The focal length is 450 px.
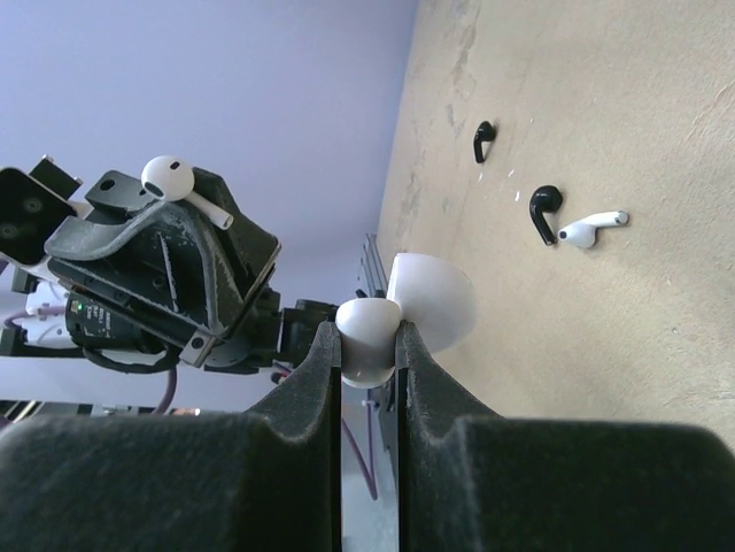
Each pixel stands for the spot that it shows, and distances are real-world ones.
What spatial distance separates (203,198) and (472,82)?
12.63 inches

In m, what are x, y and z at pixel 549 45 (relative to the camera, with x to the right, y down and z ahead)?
(0.107, -0.145, 0.274)

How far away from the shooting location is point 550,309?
0.812ft

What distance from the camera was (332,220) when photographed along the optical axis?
83.1cm

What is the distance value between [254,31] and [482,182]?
20.45 inches

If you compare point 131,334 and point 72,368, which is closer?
point 131,334

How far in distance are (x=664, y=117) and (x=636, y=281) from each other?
66 millimetres

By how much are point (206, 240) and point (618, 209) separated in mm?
177

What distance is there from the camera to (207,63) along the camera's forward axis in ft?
2.28

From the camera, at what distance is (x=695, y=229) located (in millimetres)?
160

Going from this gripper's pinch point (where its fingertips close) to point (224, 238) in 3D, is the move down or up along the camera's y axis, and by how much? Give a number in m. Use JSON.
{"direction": "up", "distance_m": 0.033}

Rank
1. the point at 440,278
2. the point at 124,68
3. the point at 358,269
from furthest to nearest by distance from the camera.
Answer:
the point at 358,269 → the point at 124,68 → the point at 440,278

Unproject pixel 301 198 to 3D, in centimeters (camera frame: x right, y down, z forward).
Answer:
(-13.2, -15.0, 80.7)

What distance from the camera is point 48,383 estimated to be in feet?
3.40

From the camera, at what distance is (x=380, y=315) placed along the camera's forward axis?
0.13 m

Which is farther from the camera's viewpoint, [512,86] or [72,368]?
[72,368]

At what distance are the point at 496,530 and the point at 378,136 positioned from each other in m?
0.78

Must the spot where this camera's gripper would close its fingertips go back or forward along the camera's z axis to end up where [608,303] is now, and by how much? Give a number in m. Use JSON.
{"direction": "forward", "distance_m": 0.052}

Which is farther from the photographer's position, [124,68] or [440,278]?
[124,68]

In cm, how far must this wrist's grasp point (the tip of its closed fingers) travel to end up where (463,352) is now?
22.9

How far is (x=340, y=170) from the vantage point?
791 mm

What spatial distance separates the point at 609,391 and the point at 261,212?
27.93 inches

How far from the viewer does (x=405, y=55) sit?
0.71 metres

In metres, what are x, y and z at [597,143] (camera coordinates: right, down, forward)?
(0.110, -0.068, 0.220)

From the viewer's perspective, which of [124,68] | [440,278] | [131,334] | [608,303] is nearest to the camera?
[440,278]

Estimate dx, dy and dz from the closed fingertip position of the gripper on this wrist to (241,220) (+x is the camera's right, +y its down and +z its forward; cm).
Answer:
(-5.6, -4.2, 4.4)

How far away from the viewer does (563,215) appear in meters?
0.24
